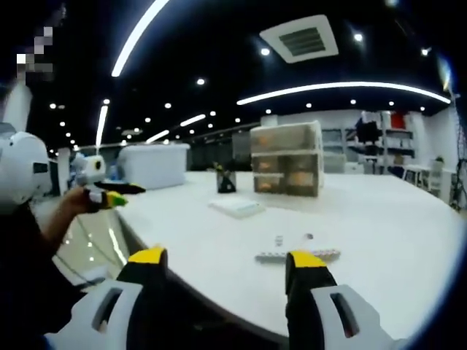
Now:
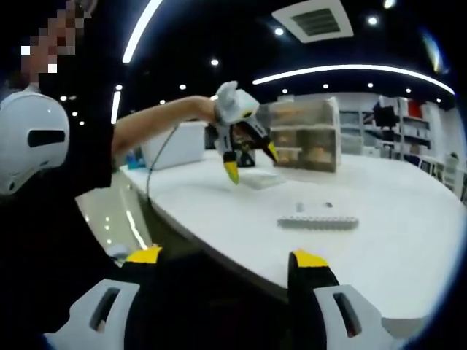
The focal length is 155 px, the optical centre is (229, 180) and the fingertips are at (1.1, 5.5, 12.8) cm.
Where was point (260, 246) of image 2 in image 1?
[237, 284]
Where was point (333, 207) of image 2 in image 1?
[314, 239]
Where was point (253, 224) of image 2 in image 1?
[230, 260]
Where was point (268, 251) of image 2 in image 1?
[247, 288]
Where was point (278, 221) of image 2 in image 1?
[256, 257]
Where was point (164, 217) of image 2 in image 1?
[141, 246]
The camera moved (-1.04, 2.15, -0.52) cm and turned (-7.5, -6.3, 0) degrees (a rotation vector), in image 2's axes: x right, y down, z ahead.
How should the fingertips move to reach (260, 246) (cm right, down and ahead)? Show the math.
Same point in image 1: (237, 284)
Lens distortion: too large to triangulate
Depth by eye ~ 15.6 cm
Right of the camera ~ 3.5 cm
Down from the camera ~ 7.3 cm
From the fingertips = (right, down, depth) - fingertips = (3.5, 7.3, 15.6) - (1.1, 5.5, 12.8) = (2.4, 1.8, 2.8) cm
Between the fingers? no
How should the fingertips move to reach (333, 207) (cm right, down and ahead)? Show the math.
Same point in image 1: (314, 239)
Lens distortion: too large to triangulate
Depth by eye ~ 19.1 cm
Right of the camera ~ 15.7 cm
Down from the camera ~ 4.1 cm
From the fingertips = (right, down, depth) - fingertips = (15.7, 4.1, 19.1) - (1.1, 5.5, 12.8) = (14.6, -1.4, 6.3) cm
Between the fingers? no
